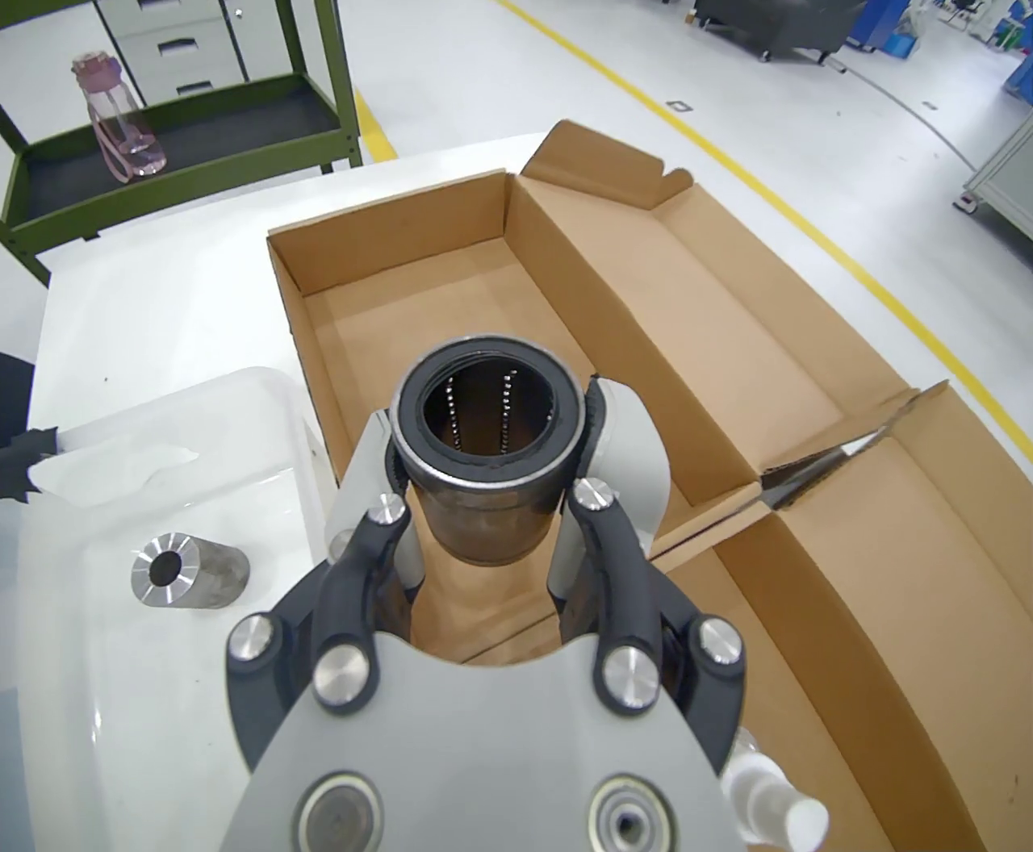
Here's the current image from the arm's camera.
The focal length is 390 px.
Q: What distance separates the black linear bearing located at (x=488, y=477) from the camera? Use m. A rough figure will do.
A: 0.10 m.
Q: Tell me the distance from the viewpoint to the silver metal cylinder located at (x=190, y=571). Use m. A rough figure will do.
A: 0.19 m.
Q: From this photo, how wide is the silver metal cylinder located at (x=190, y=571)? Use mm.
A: 38 mm.
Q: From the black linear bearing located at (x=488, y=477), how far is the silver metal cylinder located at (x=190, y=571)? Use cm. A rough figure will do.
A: 20 cm.
